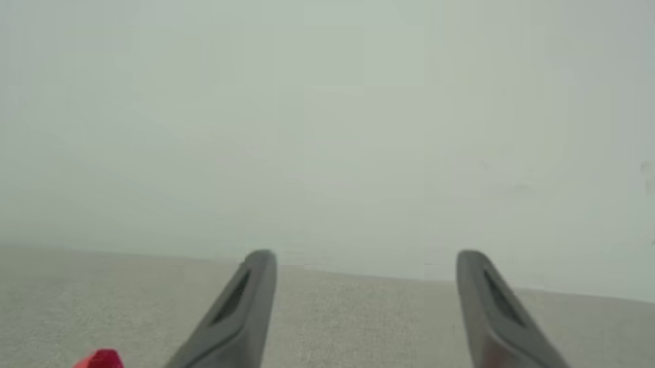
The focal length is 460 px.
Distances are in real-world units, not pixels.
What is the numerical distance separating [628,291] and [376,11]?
516 millimetres

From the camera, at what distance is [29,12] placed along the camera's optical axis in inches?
26.99

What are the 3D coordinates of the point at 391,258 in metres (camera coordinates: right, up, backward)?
(0.094, -0.110, -0.664)

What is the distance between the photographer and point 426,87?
597mm

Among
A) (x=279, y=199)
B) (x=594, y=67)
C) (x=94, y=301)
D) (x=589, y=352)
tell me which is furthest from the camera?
(x=279, y=199)

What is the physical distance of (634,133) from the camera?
0.554m

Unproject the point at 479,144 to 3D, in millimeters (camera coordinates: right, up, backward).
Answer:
(201, 53, -600)

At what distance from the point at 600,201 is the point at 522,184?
106 mm

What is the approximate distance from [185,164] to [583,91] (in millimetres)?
549

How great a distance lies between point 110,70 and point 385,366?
1.886 feet

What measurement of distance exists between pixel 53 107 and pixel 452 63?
1.894 feet

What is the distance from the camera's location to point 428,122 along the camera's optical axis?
0.607 metres

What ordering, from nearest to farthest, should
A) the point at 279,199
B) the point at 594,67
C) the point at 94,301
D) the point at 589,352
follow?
the point at 589,352 < the point at 94,301 < the point at 594,67 < the point at 279,199

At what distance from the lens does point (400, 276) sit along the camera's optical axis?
26.28 inches

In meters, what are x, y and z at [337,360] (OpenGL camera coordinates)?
(0.008, -0.136, -0.341)

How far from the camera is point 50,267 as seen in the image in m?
0.515

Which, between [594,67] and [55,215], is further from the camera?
[55,215]

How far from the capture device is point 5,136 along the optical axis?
748mm

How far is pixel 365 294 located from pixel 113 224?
477mm

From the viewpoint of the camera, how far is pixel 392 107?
0.612 meters

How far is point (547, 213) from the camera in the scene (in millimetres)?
602

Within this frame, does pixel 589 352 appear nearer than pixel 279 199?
Yes

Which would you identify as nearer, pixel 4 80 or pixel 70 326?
pixel 70 326
